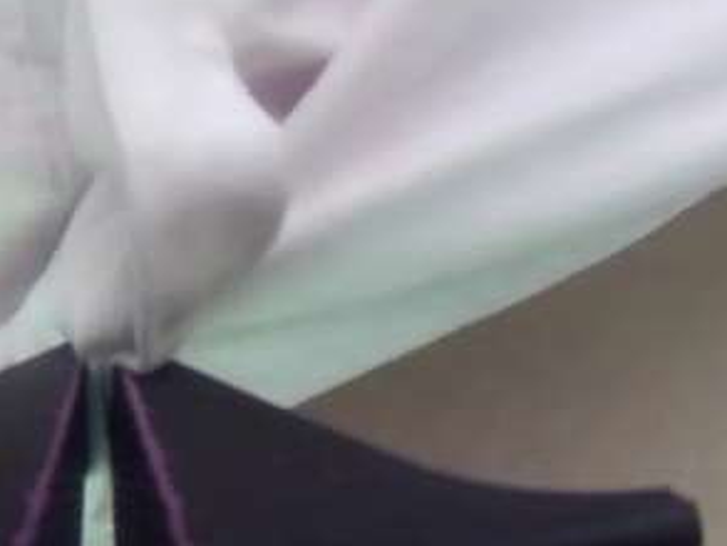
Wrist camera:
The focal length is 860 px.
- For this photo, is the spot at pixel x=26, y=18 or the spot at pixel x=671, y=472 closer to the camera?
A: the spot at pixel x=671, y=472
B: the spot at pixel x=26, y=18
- B
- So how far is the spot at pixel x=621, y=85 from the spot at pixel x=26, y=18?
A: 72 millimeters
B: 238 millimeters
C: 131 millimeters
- C
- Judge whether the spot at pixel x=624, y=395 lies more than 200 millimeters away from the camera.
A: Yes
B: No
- A
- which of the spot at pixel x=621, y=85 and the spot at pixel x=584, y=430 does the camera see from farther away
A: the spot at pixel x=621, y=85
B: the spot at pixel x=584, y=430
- B
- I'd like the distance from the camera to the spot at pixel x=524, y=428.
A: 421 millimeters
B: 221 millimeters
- B
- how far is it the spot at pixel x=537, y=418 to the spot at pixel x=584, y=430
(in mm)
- 21 millimeters
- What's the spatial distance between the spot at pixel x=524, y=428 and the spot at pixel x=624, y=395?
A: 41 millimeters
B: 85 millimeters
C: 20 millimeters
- A
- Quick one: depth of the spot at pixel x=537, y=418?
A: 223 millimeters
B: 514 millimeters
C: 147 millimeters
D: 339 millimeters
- A
